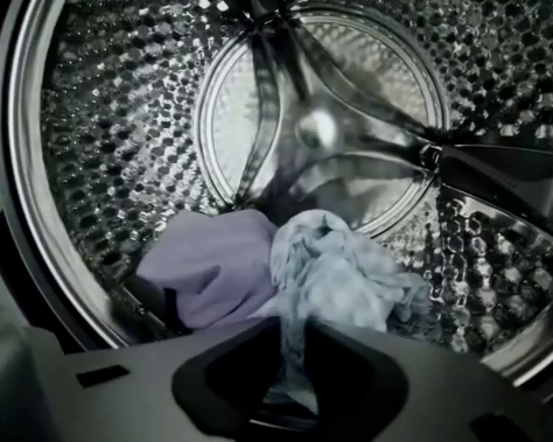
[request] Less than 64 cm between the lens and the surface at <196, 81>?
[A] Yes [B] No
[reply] [A] Yes
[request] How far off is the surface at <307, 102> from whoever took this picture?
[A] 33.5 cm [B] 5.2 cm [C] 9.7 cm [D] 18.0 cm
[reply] [A] 33.5 cm
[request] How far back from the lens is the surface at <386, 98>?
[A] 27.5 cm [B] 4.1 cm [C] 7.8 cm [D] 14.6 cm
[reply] [A] 27.5 cm
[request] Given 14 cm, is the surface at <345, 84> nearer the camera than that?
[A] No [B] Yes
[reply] [A] No
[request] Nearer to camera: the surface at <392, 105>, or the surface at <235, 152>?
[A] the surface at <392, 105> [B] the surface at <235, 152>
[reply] [A] the surface at <392, 105>
